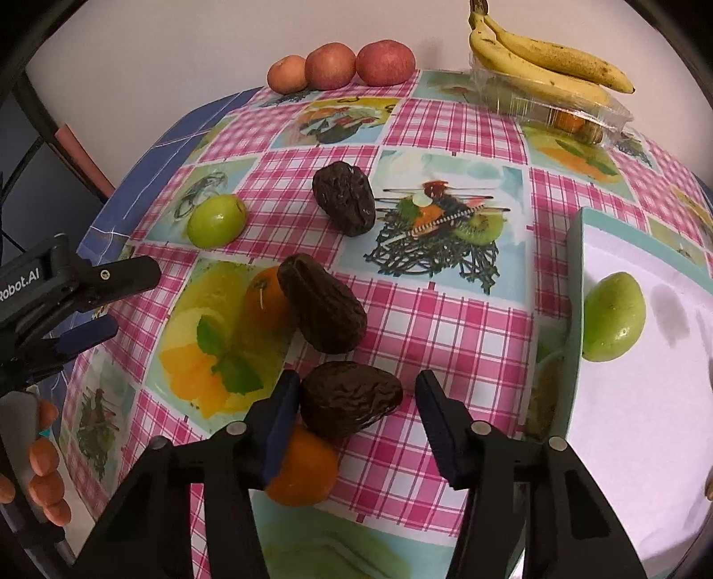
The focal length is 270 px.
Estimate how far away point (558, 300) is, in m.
0.124
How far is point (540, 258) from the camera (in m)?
0.138
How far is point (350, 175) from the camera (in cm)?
15.7
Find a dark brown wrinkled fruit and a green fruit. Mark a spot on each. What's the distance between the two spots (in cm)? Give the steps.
Dark brown wrinkled fruit: at (330, 316), depth ≈ 11.3 cm
Green fruit: at (216, 222), depth ≈ 16.7 cm
Offset across the image ≈ 10.7 cm
Depth offset = 16.7 - 11.3 = 5.4 cm
Total distance = sqrt(offset across the image^2 + depth offset^2) = sqrt(10.7^2 + 5.4^2) = 12.0 cm
